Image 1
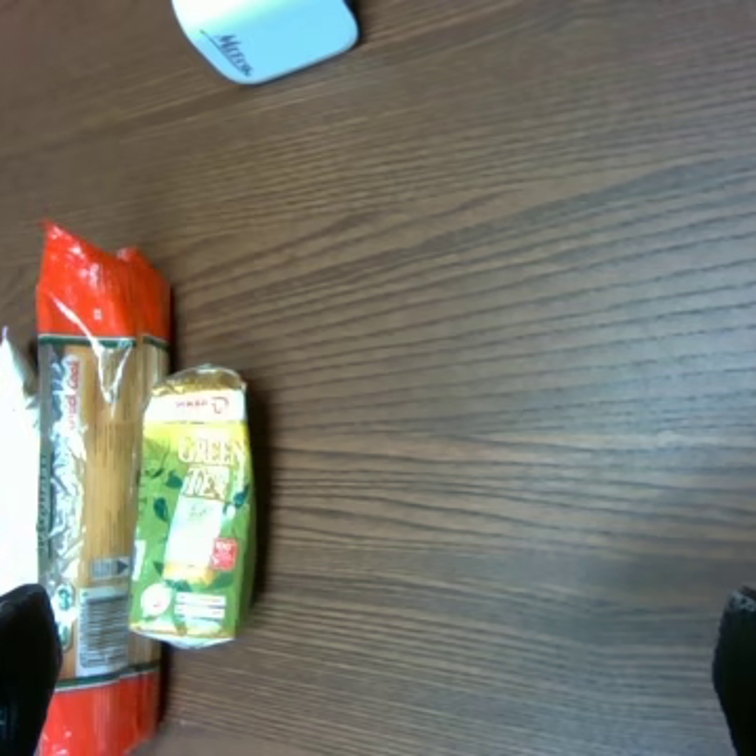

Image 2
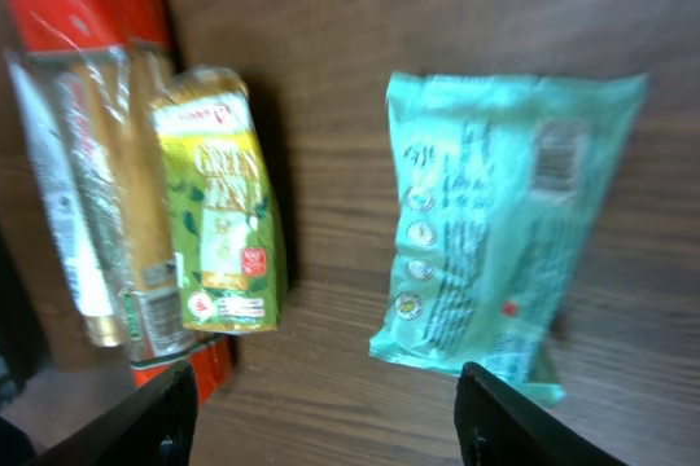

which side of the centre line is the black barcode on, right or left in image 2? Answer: right
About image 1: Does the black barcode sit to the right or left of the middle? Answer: left
